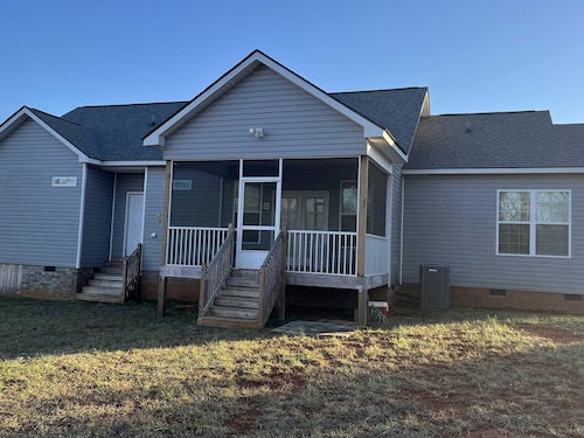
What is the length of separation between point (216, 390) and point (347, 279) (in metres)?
4.75

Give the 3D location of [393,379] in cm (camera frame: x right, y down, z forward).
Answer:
(122, 193, 597)

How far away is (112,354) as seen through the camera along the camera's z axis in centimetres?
692

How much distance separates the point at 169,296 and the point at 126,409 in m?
8.77

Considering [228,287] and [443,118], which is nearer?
[228,287]

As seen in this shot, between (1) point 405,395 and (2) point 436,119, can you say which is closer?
(1) point 405,395

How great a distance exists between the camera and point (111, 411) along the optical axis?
15.1 feet

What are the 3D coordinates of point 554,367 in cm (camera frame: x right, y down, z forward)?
(351, 198, 670)

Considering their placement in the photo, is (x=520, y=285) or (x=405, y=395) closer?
(x=405, y=395)

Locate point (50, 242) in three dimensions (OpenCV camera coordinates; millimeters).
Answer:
(-6682, 645, 13222)

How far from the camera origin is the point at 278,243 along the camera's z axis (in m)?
9.76

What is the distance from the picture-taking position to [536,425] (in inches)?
179

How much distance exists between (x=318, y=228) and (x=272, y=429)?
373 inches

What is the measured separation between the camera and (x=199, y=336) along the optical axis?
8.27 meters

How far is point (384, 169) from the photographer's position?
36.9 feet

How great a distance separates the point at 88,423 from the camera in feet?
14.1

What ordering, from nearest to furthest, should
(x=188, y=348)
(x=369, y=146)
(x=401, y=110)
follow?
1. (x=188, y=348)
2. (x=369, y=146)
3. (x=401, y=110)

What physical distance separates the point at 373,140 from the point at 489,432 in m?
6.35

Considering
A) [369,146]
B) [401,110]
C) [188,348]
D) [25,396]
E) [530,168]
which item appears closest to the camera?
[25,396]

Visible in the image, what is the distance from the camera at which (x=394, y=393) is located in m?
5.43

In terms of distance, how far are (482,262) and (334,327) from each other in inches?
213

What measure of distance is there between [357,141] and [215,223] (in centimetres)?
565

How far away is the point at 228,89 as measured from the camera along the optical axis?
10500mm
